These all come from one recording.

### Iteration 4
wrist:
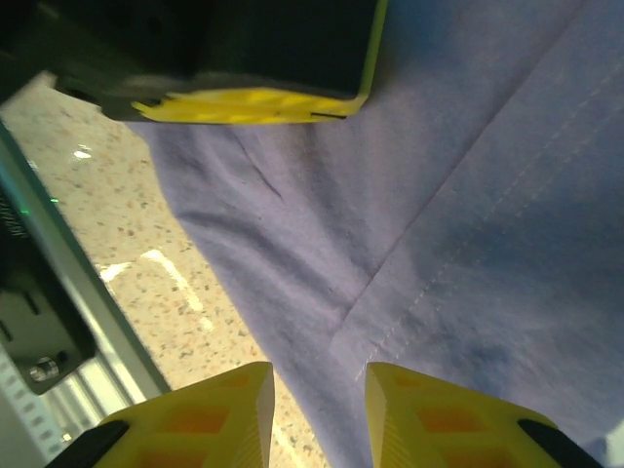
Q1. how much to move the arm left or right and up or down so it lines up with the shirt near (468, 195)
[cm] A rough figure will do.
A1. Right 5 centimeters / up 3 centimeters

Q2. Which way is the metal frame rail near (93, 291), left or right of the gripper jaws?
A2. Left


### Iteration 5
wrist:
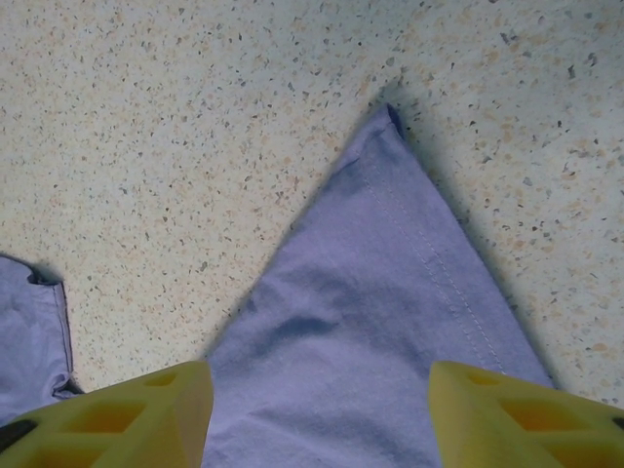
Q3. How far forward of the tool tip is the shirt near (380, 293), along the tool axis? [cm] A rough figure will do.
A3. 8 centimeters


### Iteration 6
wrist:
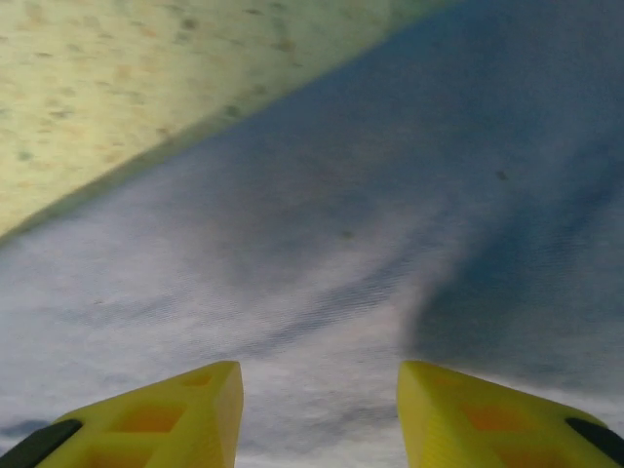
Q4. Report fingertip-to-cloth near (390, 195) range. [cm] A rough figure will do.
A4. 5 centimeters

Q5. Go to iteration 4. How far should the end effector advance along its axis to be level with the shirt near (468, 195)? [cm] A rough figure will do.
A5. 4 centimeters

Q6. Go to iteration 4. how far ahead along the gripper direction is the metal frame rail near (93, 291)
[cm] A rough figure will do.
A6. 10 centimeters

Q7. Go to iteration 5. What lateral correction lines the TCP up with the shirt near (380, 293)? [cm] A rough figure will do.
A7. Right 3 centimeters

